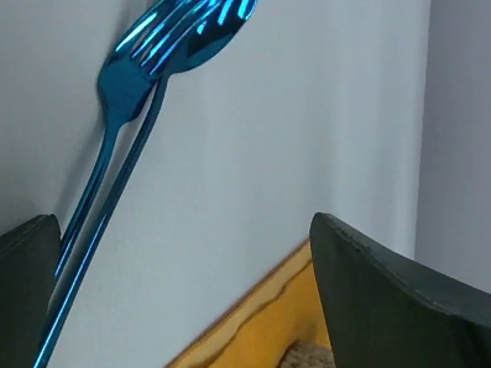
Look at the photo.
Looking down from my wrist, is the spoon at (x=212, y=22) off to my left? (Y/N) N
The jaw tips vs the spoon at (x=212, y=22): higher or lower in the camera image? lower
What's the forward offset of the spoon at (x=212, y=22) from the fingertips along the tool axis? 6.7 centimetres
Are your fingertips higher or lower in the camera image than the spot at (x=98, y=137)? lower
